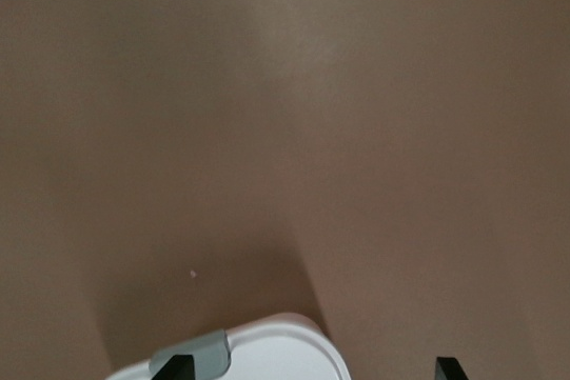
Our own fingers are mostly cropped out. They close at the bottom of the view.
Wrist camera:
Query: Project the fingertip-to-grey clip located at (209, 348) vector onto the approach axis: how long is it?
Result: 16.2 cm
Query: Identify whether the grey clip located at (209, 348) is left or right of the gripper in the image.
Result: left
